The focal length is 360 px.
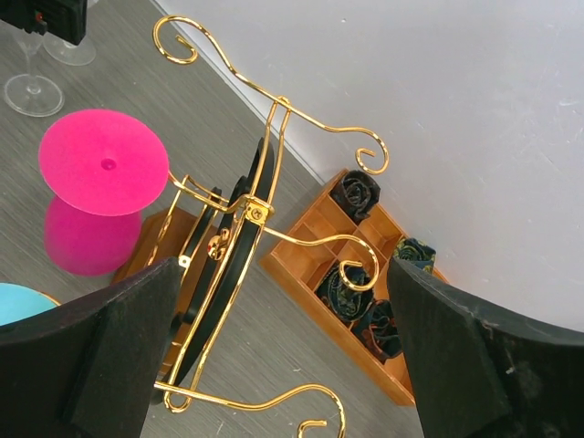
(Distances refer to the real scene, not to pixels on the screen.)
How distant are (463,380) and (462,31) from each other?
0.51m

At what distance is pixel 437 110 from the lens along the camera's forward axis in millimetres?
536

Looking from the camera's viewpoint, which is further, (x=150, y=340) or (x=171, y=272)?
(x=171, y=272)

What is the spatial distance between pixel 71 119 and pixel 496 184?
56.8 cm

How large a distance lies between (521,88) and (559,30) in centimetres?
7.1

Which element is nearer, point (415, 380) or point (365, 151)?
point (415, 380)

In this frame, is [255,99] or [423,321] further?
[255,99]

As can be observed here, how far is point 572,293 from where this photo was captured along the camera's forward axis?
593 mm

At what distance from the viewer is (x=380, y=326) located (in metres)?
0.57

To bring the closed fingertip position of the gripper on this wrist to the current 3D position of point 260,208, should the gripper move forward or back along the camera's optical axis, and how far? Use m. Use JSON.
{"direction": "forward", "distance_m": 0.102}

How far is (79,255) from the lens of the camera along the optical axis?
0.982 feet

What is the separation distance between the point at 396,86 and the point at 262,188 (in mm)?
388

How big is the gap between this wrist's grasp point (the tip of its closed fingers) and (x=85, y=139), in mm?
165

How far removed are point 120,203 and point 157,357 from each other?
0.425 ft

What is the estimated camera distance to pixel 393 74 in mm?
538

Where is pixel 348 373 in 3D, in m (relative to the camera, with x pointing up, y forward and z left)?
(-0.244, 0.579, -0.099)

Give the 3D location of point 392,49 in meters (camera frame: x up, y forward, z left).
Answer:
(0.252, 0.518, -0.154)

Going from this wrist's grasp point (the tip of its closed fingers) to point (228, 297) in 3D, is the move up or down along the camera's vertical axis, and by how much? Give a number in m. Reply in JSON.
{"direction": "down", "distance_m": 0.031}

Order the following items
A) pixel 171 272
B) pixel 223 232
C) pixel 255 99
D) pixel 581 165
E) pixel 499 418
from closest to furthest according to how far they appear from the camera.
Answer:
pixel 499 418
pixel 171 272
pixel 223 232
pixel 581 165
pixel 255 99

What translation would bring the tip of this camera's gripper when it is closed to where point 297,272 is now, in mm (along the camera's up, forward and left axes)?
(-64, 448, -20)

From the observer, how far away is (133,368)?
0.11 metres

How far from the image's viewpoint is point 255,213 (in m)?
0.25

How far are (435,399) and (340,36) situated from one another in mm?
559

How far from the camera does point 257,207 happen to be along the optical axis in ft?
0.82

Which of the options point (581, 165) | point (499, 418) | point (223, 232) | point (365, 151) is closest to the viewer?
point (499, 418)

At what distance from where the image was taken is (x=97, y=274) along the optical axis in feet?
1.12

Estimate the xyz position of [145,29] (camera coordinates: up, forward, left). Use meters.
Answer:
(0.343, 0.628, 0.251)
